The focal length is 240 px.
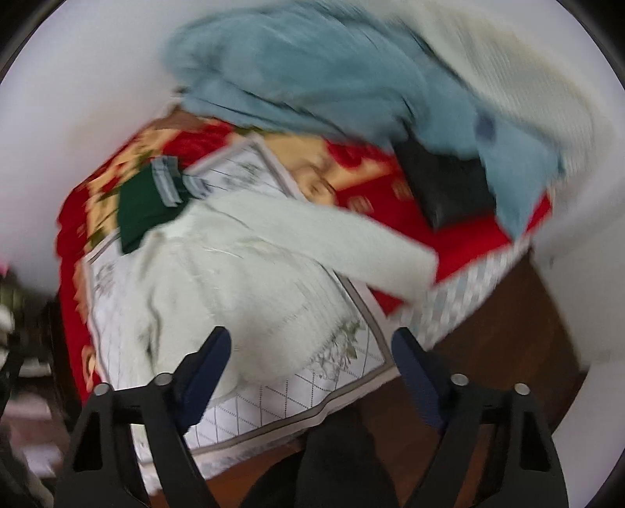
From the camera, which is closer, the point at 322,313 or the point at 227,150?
the point at 322,313

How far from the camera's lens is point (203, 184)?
0.652 metres

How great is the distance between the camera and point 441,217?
49.2 centimetres

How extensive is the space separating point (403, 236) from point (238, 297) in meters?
0.404

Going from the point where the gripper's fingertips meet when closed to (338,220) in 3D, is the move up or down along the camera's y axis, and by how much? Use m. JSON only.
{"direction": "up", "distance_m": 0.139}

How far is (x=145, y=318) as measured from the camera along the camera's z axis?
52.4 cm

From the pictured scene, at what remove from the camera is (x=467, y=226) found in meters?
0.519

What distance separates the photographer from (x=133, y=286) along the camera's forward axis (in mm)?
558

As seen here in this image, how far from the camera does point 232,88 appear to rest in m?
0.586

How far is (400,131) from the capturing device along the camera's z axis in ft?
1.974

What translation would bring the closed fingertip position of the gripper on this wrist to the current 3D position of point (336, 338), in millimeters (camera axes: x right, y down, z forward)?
(47, 110, 332)

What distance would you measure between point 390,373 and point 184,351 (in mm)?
462

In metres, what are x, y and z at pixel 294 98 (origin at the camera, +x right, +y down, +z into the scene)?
(-0.046, -0.425, 0.508)

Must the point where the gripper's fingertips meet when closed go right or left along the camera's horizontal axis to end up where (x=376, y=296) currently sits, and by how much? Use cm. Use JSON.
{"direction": "right", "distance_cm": 13.3}

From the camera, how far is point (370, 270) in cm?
49.7

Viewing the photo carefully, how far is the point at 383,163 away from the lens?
24.23 inches

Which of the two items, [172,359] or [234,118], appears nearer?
[172,359]

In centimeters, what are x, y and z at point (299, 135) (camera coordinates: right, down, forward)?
(-4.2, -40.3, 67.1)

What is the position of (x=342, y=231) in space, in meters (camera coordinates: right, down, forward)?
(0.068, -0.074, 0.534)

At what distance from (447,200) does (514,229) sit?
0.234 metres

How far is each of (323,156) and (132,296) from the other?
2.249 ft

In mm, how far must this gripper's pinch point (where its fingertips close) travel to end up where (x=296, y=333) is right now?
357

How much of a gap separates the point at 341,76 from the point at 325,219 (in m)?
0.361

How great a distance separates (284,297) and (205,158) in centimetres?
55.2
